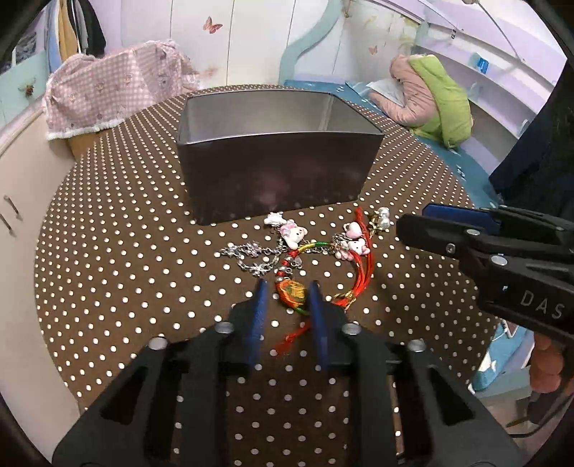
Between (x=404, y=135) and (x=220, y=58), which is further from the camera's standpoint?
(x=220, y=58)

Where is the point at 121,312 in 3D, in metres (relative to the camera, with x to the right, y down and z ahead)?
(-0.107, 0.052, 0.106)

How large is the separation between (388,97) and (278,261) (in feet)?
4.897

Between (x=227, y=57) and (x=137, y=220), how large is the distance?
1529 mm

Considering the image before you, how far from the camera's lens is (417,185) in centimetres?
22.8

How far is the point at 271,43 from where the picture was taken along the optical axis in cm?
109.4

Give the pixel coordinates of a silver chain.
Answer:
(248, 255)

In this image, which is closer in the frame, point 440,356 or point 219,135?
point 440,356

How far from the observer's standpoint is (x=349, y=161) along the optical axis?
15.2 cm

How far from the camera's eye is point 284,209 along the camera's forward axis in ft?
0.566

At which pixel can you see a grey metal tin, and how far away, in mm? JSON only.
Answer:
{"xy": [276, 172], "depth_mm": 141}

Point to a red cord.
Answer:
(369, 267)

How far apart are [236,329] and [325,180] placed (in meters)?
0.123

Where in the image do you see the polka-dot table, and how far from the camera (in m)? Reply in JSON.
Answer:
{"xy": [118, 259], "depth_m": 0.128}

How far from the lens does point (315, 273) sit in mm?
144

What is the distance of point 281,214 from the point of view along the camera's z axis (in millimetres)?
172

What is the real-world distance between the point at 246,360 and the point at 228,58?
1.646 m

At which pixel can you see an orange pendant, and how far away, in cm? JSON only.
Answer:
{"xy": [292, 293], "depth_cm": 12.6}

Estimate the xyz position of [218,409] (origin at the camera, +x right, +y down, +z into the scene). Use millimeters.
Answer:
(-19, 49, 44)

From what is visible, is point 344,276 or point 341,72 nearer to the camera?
point 344,276

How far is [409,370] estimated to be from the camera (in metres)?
0.056

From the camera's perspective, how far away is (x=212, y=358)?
6.1cm
